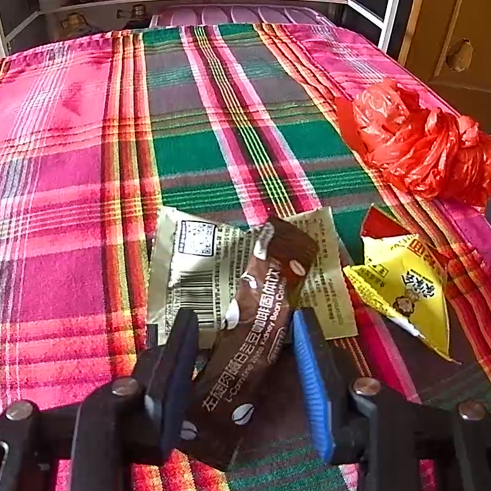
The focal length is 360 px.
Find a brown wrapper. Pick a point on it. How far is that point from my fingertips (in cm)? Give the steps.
Where the fingertips would meet: at (242, 319), depth ≈ 13.1 cm
Brown wrapper: at (224, 394), depth ≈ 10.1 cm
Ahead = object depth - fingertip depth = 10.1 - 13.1 = -3.0 cm
Right of the fingertips ≈ -0.5 cm
Down from the fingertips ≈ 1.7 cm
Distance = sqrt(ahead^2 + right^2 + down^2) = sqrt((-3.0)^2 + (-0.5)^2 + 1.7^2) = 3.5 cm
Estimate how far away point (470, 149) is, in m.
0.150
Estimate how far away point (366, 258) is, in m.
0.136
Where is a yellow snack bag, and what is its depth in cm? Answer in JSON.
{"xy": [401, 278], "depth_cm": 11.8}
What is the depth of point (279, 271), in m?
0.126
